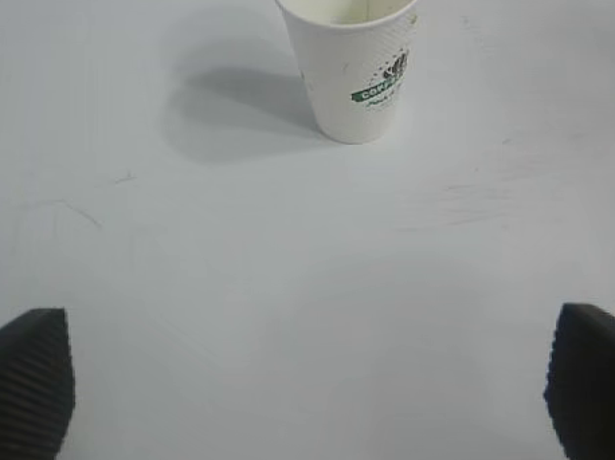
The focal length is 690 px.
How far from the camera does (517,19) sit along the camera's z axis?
531 mm

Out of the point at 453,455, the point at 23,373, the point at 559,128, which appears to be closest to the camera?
the point at 23,373

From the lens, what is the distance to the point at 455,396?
0.374m

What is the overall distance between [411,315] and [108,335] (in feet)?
0.581

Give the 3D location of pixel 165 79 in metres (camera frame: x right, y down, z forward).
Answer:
(-0.109, -0.116, 0.532)

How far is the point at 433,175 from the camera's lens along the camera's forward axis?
45.4 centimetres

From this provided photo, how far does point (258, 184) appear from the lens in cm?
46.4

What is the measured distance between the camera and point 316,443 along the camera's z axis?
36.8 cm

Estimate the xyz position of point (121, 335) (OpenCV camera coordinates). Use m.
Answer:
(-0.108, 0.062, 0.412)

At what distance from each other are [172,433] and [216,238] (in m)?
0.123

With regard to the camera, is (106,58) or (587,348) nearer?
(587,348)

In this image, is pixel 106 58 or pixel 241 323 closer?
pixel 241 323

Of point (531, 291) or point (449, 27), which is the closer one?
point (531, 291)

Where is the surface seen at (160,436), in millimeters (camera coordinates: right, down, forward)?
(-78, 109, 377)

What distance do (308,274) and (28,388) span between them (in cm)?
31.6

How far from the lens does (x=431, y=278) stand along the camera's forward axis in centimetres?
41.3

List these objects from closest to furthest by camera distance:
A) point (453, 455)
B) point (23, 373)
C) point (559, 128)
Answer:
point (23, 373) < point (453, 455) < point (559, 128)

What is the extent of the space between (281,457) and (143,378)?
91 mm

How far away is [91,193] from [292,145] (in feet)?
0.459

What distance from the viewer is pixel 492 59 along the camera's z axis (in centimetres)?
50.9

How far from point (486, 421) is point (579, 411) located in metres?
0.265

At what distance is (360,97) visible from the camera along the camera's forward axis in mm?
427

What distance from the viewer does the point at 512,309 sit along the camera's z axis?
39.8 centimetres
